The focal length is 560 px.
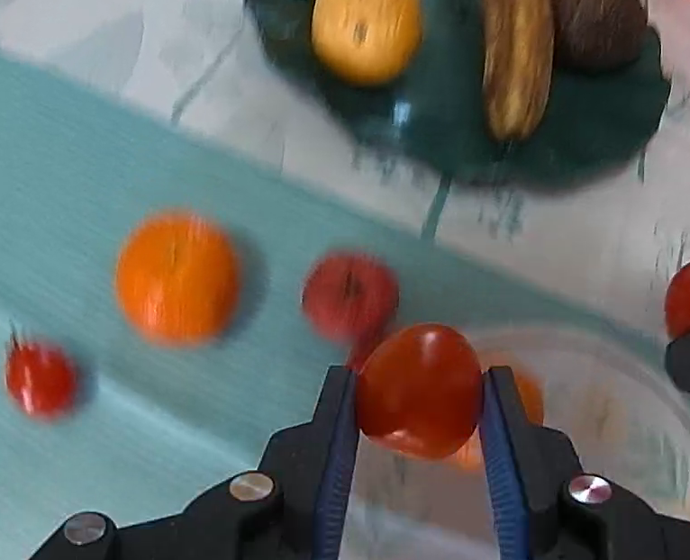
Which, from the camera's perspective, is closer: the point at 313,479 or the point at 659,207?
the point at 313,479

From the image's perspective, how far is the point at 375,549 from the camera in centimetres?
18.2

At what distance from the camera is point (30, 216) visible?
213 mm

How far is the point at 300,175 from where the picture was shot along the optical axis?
0.777ft

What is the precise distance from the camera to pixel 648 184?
26.2 centimetres

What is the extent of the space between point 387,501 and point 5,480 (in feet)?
0.478

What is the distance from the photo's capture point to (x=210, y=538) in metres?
0.070

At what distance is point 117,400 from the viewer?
19.1 centimetres

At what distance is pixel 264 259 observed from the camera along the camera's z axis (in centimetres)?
22.0

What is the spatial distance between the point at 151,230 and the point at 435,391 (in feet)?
0.382

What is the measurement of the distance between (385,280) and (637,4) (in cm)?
21.3

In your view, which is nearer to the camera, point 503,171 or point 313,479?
point 313,479

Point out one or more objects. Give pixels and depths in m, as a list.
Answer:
- tomato [419,389]: 0.115 m
- banana [518,31]: 0.229 m

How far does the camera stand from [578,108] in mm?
267

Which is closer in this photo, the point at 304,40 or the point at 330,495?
the point at 330,495

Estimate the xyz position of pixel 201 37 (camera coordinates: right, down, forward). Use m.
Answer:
(-0.077, -0.123, 0.261)

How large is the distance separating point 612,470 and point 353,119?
0.184 m

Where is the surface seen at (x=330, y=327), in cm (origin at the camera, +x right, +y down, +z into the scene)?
(-0.5, 1.6, 19.3)
